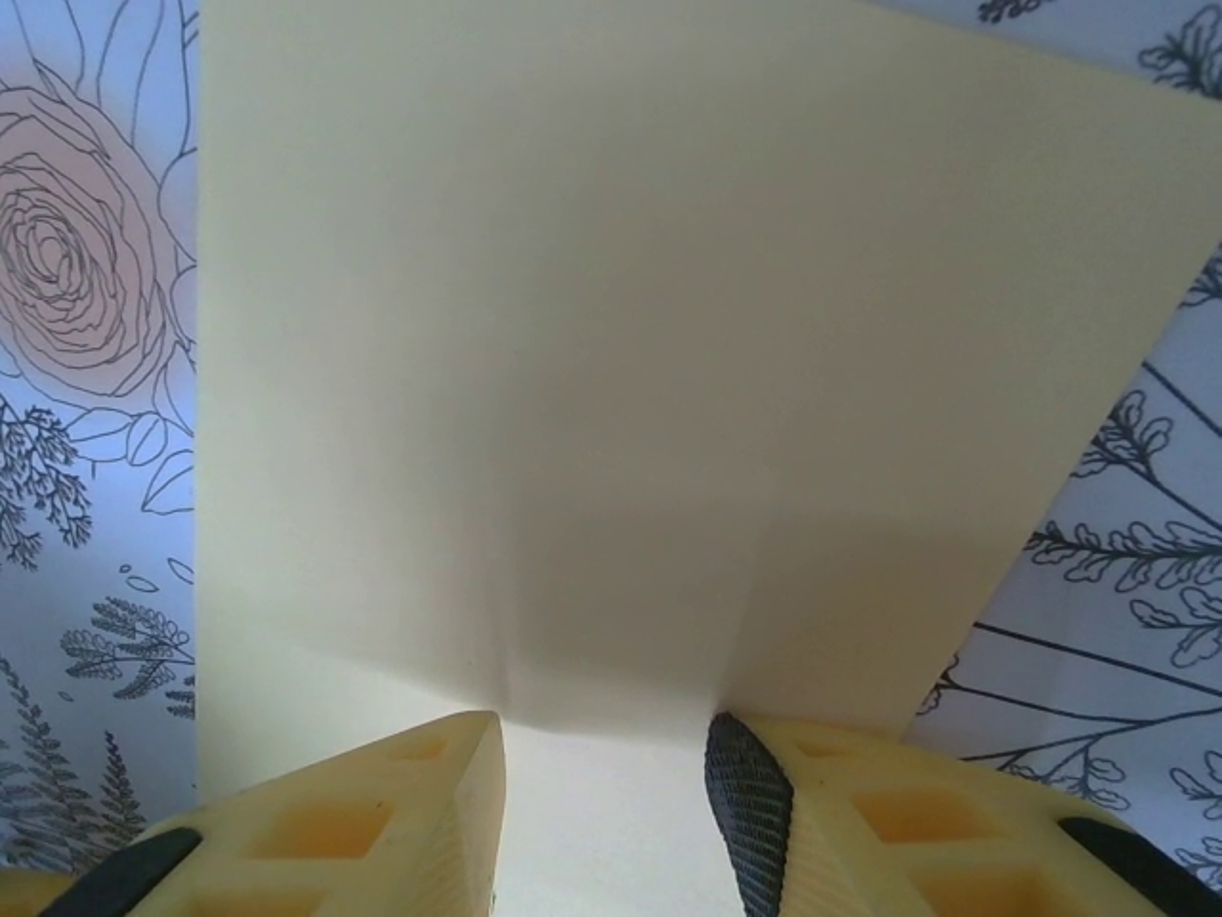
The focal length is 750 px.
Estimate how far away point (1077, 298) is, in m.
0.062
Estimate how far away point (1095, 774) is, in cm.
7.7
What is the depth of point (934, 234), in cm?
6.4
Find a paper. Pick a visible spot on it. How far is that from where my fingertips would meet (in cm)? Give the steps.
Where the fingertips would meet: pixel (626, 742), depth ≈ 9.3 cm
Paper: pixel (663, 348), depth ≈ 7.5 cm
Forward = object depth - fingertip depth = 7.5 - 9.3 = -1.8 cm
Right of the fingertips ≈ 0.4 cm
Down from the fingertips ≈ -4.7 cm
Straight-line distance = √(forward² + right² + down²) = √((-1.8)² + 0.4² + (-4.7)²) = 5.0 cm
